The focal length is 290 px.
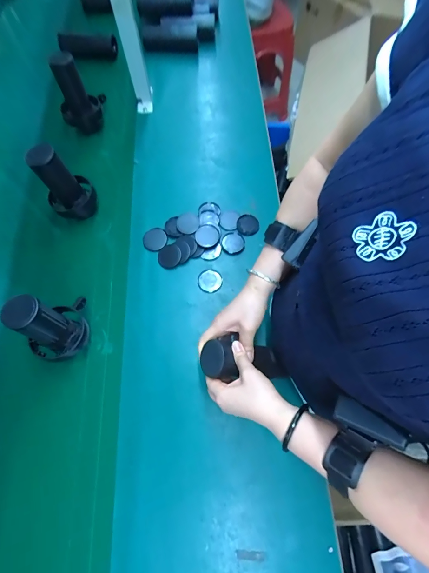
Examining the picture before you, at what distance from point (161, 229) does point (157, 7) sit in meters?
0.82

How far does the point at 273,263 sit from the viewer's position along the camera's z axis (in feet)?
1.37

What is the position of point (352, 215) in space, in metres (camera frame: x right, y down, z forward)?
(0.104, -0.054, 0.218)

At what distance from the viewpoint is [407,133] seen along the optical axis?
0.642ft

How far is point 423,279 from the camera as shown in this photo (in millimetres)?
177

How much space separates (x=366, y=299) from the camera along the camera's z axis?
0.20m

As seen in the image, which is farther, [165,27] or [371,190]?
[165,27]

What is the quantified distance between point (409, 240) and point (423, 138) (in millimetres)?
67

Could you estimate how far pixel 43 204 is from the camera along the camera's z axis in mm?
1228

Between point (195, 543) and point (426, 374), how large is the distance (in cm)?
46.9

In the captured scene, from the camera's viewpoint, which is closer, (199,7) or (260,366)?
(260,366)

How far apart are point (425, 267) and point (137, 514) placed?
53.7 centimetres

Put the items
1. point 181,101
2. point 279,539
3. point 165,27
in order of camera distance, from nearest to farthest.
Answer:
point 279,539 < point 181,101 < point 165,27

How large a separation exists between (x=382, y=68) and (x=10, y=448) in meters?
0.81

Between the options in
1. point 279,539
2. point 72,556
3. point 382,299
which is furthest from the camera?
point 72,556

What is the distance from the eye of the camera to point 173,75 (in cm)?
89.4

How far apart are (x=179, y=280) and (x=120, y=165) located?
58.0 centimetres

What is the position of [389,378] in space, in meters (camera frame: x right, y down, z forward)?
(0.111, 0.058, 0.183)

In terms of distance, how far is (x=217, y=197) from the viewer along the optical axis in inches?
26.92

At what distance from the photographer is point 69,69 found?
63.1cm

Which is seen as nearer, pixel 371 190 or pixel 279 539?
pixel 371 190

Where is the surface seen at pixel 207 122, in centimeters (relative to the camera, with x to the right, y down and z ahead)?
(-2.0, -44.7, 78.9)

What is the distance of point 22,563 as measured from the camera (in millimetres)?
492
